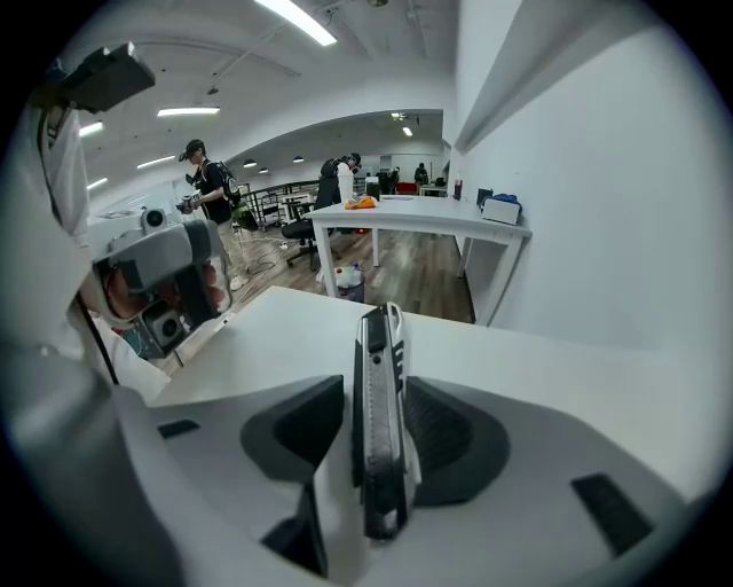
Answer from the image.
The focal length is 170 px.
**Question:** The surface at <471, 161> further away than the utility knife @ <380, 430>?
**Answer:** Yes

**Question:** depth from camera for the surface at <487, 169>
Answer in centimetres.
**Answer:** About 104 centimetres

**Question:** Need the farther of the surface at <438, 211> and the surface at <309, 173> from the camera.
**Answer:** The surface at <309, 173>

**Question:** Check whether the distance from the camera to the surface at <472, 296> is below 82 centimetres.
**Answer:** No

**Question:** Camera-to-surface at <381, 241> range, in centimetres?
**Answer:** About 265 centimetres

